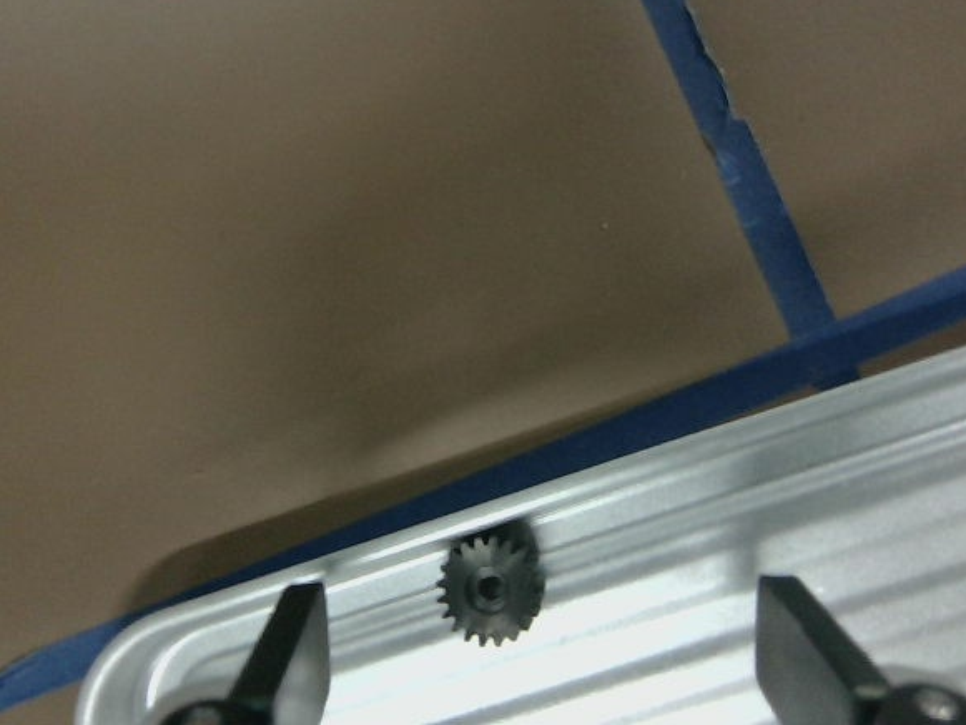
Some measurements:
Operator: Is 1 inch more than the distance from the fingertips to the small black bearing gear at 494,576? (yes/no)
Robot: Yes.
